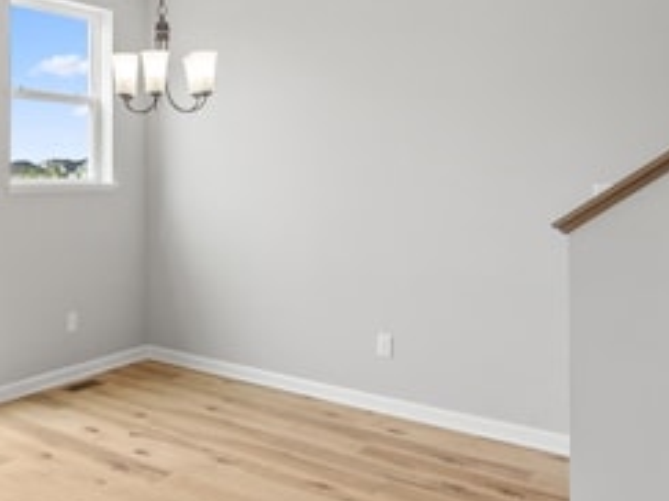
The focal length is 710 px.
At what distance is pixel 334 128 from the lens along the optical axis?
4416 mm

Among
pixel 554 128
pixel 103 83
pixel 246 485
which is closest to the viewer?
pixel 246 485

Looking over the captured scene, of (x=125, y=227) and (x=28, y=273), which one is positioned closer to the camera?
(x=28, y=273)

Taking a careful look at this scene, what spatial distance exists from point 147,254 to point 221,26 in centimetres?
174

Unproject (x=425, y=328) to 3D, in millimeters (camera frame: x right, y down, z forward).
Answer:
(425, 412, 4300)

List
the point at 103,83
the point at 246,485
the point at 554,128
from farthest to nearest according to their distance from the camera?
the point at 103,83
the point at 554,128
the point at 246,485

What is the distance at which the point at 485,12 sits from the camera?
402 centimetres

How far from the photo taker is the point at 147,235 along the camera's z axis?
5125 mm

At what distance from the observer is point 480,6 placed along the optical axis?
4024 mm

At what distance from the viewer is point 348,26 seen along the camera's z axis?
4330 mm

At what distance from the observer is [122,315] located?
195 inches

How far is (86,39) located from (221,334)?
89.4 inches

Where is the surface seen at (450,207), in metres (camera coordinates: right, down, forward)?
(0.56, -0.25, 4.19)

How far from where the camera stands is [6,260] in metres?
3.97

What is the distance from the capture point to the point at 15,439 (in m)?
3.46

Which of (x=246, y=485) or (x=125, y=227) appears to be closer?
(x=246, y=485)

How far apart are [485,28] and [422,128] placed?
1.98 feet

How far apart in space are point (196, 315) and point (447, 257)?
1770mm

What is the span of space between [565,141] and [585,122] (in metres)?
0.12

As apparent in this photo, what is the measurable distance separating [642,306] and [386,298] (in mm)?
1788

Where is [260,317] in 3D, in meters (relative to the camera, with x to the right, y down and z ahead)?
(-0.53, 0.43, 4.76)

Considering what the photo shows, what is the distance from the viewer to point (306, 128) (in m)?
4.49
